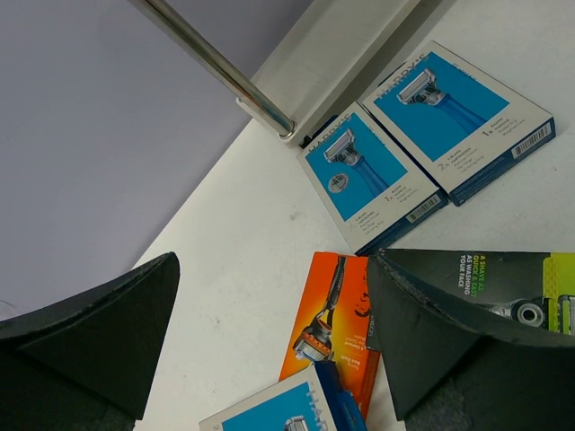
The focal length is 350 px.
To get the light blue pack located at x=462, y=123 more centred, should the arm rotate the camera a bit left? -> no
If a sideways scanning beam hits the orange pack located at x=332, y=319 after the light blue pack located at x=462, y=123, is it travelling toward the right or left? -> left
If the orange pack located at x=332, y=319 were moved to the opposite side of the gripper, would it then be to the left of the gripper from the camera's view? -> yes
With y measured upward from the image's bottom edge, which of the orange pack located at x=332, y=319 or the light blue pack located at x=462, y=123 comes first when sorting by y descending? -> the light blue pack
